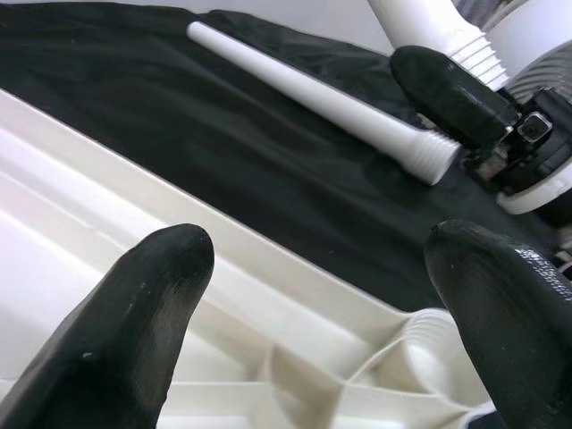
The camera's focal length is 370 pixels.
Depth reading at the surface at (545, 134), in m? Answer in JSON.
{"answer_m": 0.19}
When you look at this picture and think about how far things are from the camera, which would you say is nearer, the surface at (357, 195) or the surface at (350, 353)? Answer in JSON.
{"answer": "surface at (350, 353)"}
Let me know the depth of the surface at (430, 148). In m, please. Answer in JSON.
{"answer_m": 0.37}
